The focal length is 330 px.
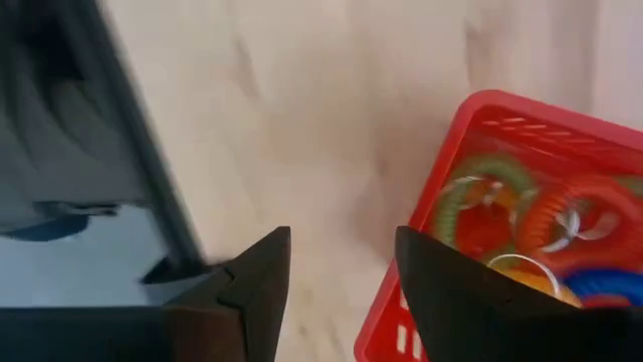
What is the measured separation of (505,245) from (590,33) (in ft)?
0.309

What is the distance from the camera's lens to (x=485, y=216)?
0.149 meters

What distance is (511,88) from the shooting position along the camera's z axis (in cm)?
14.2

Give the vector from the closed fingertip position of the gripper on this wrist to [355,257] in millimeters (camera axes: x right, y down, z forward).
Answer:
(9, 22, 68)

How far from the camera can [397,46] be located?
0.464 feet

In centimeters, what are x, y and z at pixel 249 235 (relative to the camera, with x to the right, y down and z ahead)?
(-3.9, 2.9, 18.0)

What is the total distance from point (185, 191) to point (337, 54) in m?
0.106

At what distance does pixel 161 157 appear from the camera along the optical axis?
170 mm

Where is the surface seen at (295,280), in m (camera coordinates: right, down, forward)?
(-0.014, 0.055, 0.186)

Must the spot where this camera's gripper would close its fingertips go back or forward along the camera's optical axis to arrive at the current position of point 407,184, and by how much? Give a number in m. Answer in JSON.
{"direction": "forward", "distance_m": 0.052}

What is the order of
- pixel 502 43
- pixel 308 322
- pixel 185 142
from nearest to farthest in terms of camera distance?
pixel 502 43 → pixel 185 142 → pixel 308 322

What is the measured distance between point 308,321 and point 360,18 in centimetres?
16.5

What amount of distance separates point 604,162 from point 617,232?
1.22 inches

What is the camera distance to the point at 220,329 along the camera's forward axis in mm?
48

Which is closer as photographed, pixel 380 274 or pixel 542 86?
pixel 542 86

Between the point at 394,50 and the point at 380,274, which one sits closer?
the point at 394,50

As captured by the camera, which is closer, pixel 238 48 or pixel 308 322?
pixel 238 48

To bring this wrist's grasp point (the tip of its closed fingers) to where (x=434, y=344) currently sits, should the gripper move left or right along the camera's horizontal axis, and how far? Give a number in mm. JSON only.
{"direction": "right", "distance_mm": 18}

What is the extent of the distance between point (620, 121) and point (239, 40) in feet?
0.567

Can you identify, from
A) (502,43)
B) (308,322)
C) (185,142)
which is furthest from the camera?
(308,322)

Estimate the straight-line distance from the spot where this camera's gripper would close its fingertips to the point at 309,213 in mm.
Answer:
64

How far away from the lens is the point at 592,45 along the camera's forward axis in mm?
133

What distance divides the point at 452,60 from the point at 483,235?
79mm

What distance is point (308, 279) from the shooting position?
185 millimetres

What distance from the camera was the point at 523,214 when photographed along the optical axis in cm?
14.1

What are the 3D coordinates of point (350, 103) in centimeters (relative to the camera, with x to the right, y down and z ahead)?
(1.4, -3.7, 15.1)

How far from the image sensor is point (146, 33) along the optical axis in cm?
15.1
